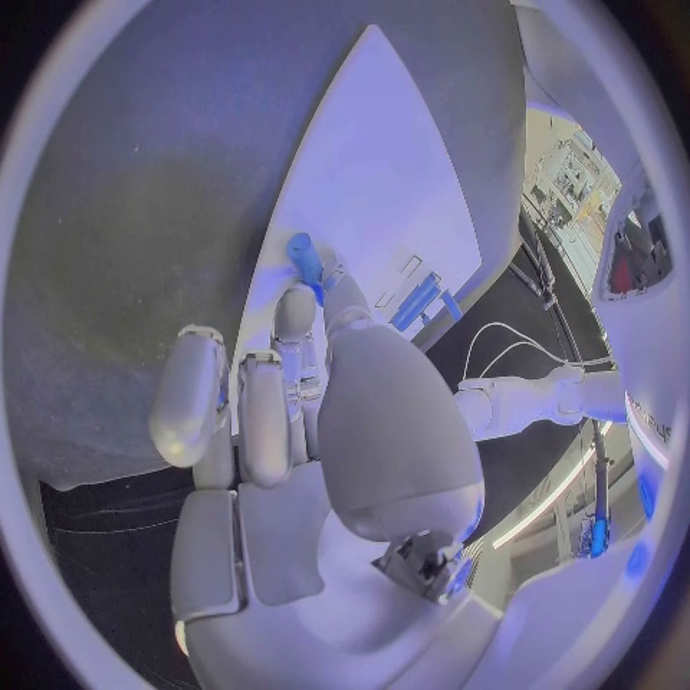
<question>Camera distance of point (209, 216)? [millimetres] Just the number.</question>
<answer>70</answer>
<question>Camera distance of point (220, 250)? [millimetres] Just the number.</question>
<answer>86</answer>
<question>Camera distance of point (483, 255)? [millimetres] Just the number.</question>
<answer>290</answer>
